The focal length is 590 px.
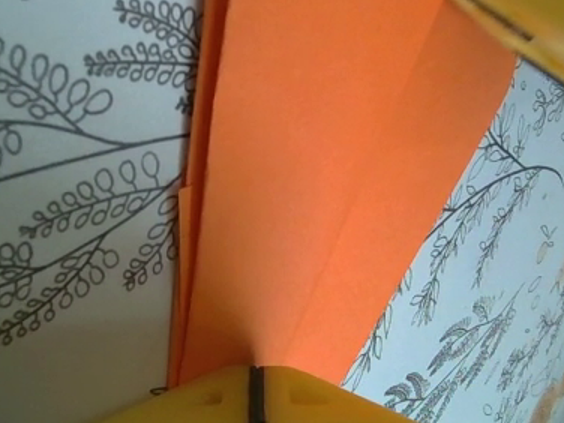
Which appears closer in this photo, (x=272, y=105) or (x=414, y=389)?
(x=272, y=105)

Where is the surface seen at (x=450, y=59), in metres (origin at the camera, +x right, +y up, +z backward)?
(0.029, 0.026, -0.100)

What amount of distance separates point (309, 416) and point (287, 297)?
2.0 centimetres

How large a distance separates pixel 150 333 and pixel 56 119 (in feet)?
0.107

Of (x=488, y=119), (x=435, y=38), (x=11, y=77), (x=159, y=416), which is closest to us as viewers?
(x=11, y=77)

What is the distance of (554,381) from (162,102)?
0.278 meters

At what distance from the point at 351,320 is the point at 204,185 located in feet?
0.164

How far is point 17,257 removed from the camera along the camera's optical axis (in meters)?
0.059

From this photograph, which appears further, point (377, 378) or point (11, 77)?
point (377, 378)

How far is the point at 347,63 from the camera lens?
0.261 feet

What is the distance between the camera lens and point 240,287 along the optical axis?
3.30 inches

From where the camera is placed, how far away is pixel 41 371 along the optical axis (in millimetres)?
66

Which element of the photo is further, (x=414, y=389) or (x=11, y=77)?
(x=414, y=389)

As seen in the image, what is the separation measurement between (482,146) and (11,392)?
11.5cm

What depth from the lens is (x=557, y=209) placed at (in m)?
0.206

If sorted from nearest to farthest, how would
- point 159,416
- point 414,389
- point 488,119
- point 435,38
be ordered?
point 159,416
point 435,38
point 488,119
point 414,389

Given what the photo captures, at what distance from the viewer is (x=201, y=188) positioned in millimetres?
75

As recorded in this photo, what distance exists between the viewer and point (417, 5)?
8.5 cm

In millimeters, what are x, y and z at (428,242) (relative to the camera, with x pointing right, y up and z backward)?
(33, -7, -134)

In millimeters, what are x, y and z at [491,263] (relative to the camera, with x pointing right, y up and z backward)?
(59, -15, -171)

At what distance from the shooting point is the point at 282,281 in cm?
8.9

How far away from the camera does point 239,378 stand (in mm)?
85

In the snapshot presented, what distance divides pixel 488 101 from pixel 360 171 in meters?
0.040
